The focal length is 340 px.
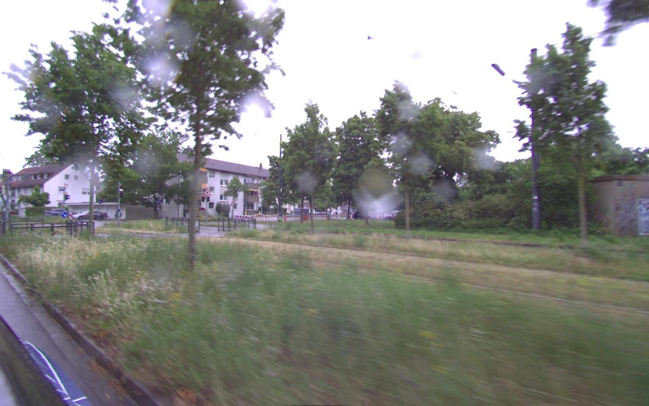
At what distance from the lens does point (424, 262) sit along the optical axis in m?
10.1

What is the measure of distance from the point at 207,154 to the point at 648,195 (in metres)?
23.6

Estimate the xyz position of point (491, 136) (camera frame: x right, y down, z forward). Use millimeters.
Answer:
(14215, -5260, 27808)

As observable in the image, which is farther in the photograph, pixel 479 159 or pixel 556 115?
pixel 479 159

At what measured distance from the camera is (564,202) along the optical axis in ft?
65.6

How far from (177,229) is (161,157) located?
27.5m

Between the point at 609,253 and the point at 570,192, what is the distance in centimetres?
1161

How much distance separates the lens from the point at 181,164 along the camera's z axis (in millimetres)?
48548

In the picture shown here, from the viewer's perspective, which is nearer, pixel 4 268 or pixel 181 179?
pixel 4 268

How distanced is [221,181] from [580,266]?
6059 cm

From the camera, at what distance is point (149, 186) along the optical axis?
48976mm

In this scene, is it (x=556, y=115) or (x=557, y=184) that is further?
(x=557, y=184)

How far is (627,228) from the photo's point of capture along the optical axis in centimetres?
1832

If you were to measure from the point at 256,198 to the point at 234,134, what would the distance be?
62873mm

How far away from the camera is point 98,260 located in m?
7.51

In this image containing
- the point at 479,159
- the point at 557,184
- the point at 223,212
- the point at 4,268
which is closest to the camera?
the point at 4,268

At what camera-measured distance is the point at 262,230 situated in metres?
20.2

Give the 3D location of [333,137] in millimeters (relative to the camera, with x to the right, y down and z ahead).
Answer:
(730, -3362, 18110)

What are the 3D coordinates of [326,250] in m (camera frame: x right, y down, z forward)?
(0.26, 1.82, 12.99)

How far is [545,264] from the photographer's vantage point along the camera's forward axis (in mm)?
9491

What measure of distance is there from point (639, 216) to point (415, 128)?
14.8m

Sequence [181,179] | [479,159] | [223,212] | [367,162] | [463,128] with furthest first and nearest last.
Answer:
[223,212], [181,179], [367,162], [463,128], [479,159]

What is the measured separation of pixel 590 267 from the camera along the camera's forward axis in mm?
8743
